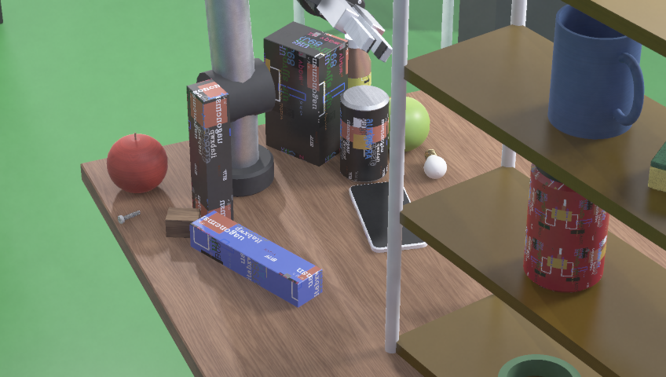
The z-distance from the camera to the bulb at (434, 165) is 2.3 metres.
The estimated depth of the mug at (594, 78) from the camera is 1.6 metres.
A straight line from the bulb at (434, 165) to the box at (256, 258) would be 0.3 metres long.
The distance from the camera to the block at (181, 221) is 2.2 metres.
The estimated depth of the box at (256, 258) from the camera is 2.1 metres.
In this photo, of the spot at pixel (330, 133) and the spot at pixel (397, 334), the one closer to the camera is the spot at pixel (397, 334).
